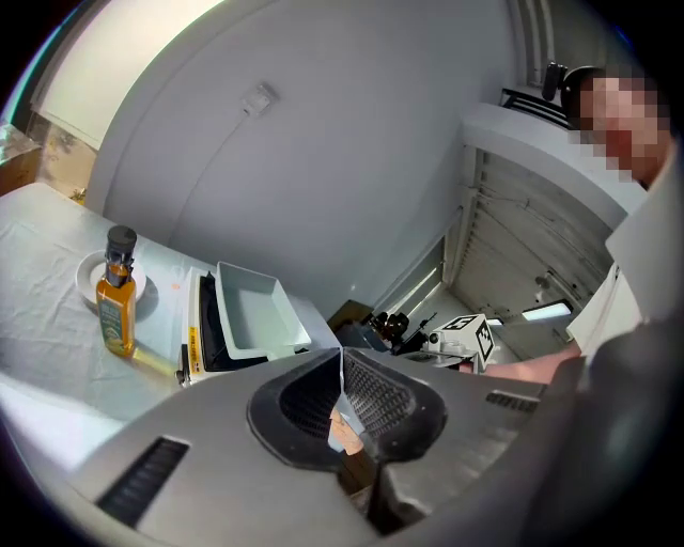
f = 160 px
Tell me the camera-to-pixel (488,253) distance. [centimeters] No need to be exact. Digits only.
212

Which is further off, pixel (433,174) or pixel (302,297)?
pixel (433,174)

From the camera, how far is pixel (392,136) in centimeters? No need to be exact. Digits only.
66

